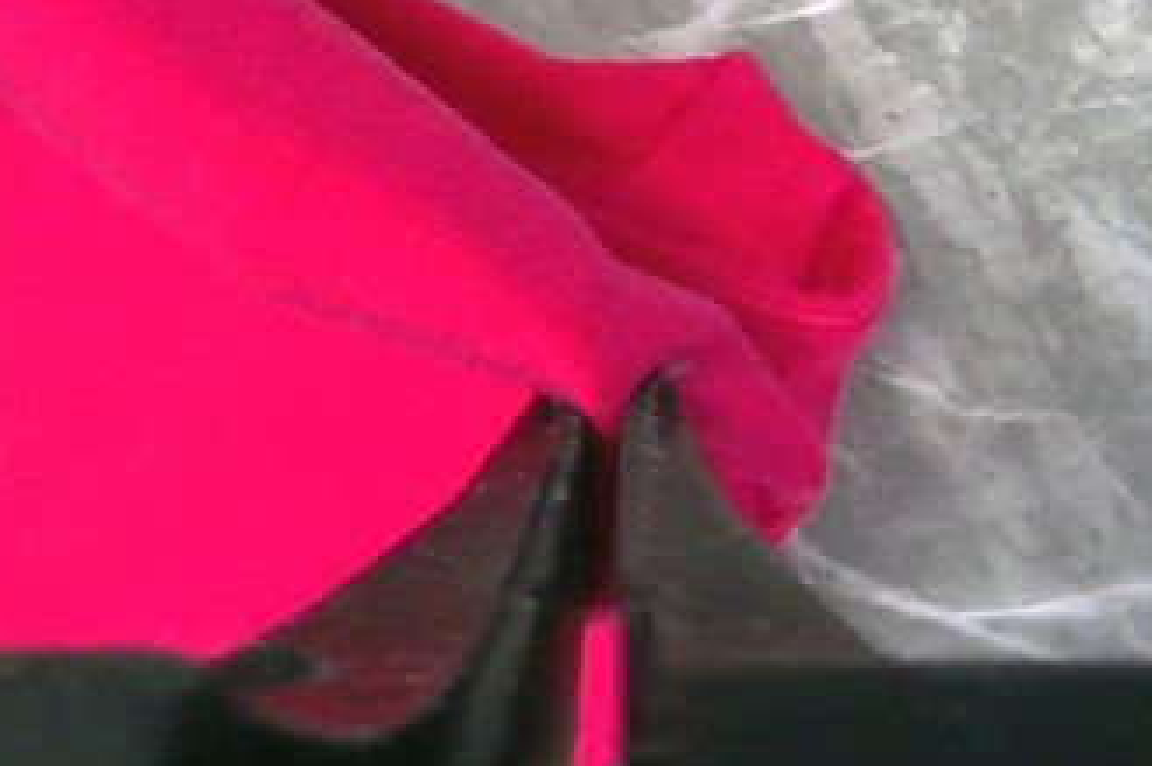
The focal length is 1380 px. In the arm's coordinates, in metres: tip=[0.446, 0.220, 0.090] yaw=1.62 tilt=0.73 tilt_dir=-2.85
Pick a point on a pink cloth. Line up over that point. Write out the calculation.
Pink cloth: pixel (36, 257)
Spot straight below the gripper: (704, 302)
Offset right in the picture ≈ -0.109 m
Offset up in the picture ≈ 0.003 m
Picture right, in the arm's axes = (cos(yaw), sin(yaw)) = (cos(1.62), sin(1.62)) = (-0.049, 0.999)
Picture up, in the arm's axes = (-sin(yaw), cos(yaw)) = (-0.999, -0.049)
Move = offset right × picture right + offset up × picture up = -0.109 × (-0.049, 0.999) + 0.003 × (-0.999, -0.049) = (0.002, -0.109) m
Goal = tip + move = (0.446, 0.220) + (0.002, -0.109) = (0.448, 0.111) m
Distance to move = √(0.002² + (-0.109)²) = 0.109 m
Already lined up (within 0.02 m)? 0.109 ≥ 0.02, so no
